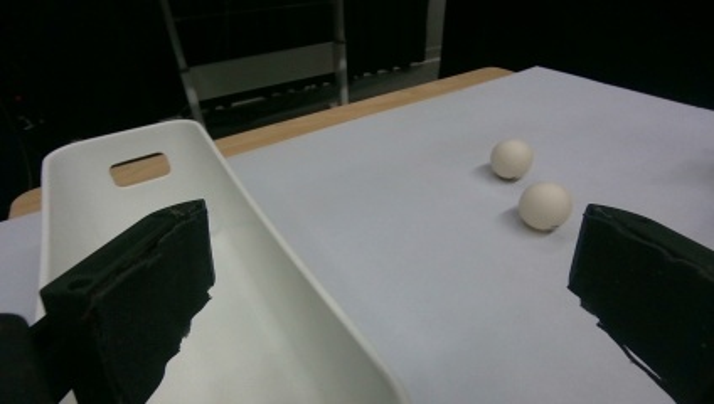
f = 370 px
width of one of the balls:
0.04 m.
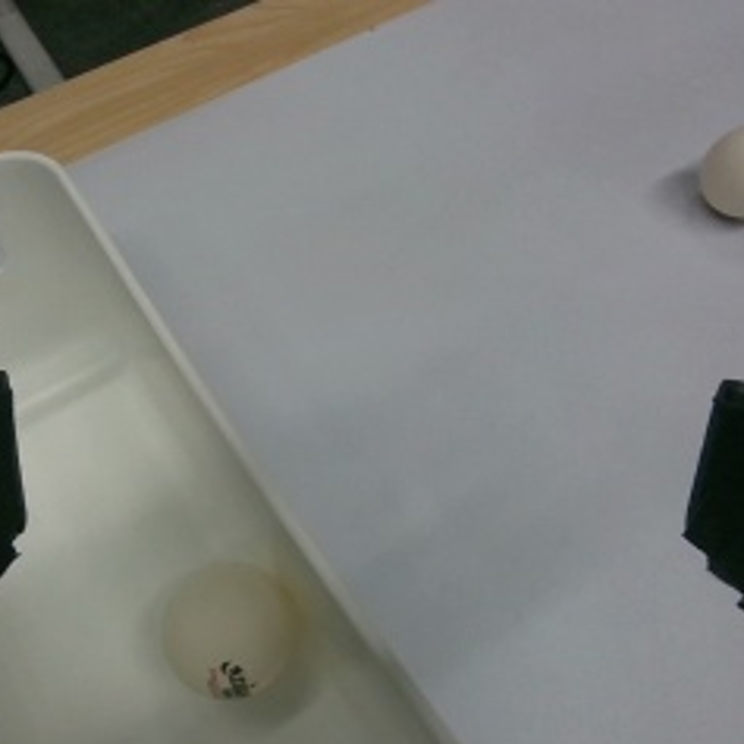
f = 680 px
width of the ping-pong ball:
0.05 m.
